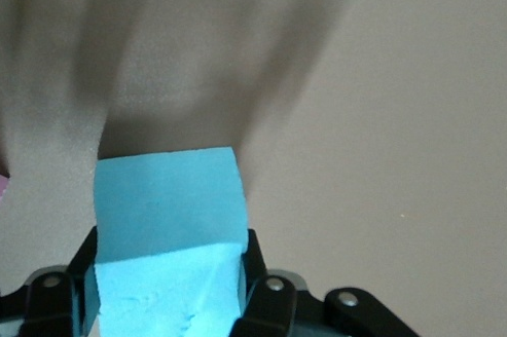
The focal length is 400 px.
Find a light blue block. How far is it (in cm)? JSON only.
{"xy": [169, 209], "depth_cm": 14.8}
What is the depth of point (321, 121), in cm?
18.1
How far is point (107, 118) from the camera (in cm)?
17.0
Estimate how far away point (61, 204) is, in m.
0.19
